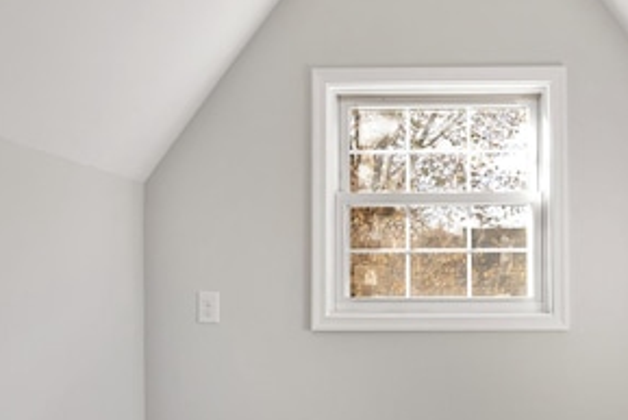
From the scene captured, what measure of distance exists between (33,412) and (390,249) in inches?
59.6

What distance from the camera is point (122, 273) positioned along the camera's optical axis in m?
2.96

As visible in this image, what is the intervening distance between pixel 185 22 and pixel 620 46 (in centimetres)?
169

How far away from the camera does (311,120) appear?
10.1ft

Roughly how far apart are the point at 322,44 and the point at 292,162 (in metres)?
0.50

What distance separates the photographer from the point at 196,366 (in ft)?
10.1

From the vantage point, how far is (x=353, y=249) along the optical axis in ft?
10.5

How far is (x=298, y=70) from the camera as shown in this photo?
3118mm

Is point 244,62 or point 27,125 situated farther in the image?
point 244,62

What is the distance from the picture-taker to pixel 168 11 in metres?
2.49

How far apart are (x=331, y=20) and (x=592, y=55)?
1082 millimetres

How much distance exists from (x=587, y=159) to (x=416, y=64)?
0.81m

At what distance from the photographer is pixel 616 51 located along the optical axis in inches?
114

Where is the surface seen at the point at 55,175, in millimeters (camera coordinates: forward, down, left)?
(2460, -101, 792)

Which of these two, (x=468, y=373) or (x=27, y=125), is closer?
(x=27, y=125)

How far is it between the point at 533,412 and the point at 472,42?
1.54m

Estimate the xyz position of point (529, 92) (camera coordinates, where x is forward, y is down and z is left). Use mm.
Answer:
(3053, -500, -919)

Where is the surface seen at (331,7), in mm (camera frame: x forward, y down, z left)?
(3108, -827, -86)

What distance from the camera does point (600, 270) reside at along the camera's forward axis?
2.83m

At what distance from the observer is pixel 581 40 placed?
2.92m

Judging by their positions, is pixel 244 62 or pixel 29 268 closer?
pixel 29 268
